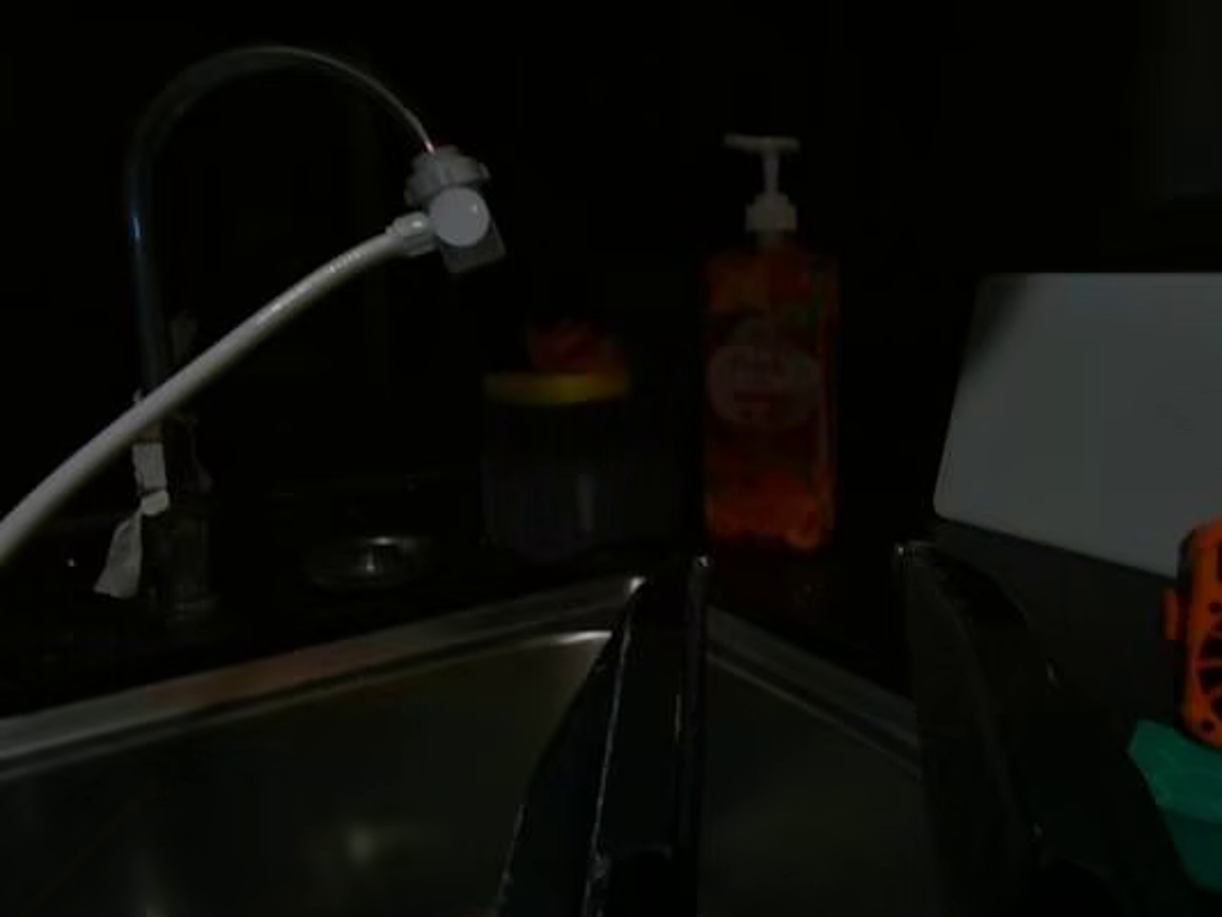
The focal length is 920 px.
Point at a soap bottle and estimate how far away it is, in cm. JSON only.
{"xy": [771, 294], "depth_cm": 61.5}
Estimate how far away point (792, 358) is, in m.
0.62
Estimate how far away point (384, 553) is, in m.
0.60
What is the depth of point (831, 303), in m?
0.62
